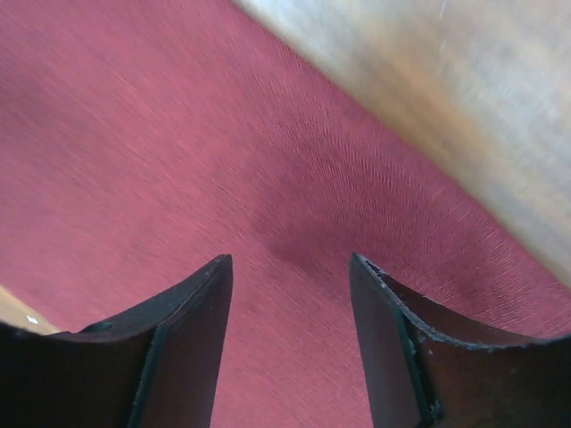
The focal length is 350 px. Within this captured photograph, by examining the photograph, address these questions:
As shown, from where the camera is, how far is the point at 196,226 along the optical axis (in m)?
0.180

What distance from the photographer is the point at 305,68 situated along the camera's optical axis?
13.4 centimetres

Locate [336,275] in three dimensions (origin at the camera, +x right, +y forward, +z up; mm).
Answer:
(21, 169, -27)

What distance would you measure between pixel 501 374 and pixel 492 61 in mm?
110

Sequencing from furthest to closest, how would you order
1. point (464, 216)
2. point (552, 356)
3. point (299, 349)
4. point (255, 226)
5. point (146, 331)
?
point (299, 349), point (255, 226), point (464, 216), point (146, 331), point (552, 356)

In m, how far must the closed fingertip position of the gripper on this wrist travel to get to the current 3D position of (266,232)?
0.026

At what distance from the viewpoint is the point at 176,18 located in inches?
5.49

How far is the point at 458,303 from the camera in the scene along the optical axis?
15.7 centimetres

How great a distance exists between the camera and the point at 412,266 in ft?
0.512

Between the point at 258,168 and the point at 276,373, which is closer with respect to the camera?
the point at 258,168

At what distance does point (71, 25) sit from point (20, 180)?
0.329ft

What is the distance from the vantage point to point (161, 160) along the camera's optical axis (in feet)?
0.555

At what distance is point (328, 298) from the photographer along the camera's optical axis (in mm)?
176

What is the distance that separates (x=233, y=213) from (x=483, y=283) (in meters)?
0.117

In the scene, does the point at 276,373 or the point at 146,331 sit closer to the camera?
the point at 146,331

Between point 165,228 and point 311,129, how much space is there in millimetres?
96

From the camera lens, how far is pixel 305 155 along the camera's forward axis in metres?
0.148

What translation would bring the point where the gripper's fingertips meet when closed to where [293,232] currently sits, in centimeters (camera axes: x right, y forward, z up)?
(0.2, 1.6, 1.2)

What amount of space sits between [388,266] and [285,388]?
0.356 ft

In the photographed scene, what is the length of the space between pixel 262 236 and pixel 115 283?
0.110m

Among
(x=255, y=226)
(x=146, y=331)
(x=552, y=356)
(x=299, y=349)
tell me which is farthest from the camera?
(x=299, y=349)

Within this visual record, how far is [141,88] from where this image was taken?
15.7 centimetres

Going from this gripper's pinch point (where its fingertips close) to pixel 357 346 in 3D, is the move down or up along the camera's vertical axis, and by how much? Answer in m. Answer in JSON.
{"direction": "down", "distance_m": 0.049}

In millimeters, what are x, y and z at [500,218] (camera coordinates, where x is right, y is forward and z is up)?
(82, 137, 1)

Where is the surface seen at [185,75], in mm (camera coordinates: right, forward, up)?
(-46, 148, 61)

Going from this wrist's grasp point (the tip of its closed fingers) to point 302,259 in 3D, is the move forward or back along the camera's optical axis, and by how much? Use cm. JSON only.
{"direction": "forward", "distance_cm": 2.1}

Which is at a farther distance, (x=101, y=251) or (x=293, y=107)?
(x=101, y=251)
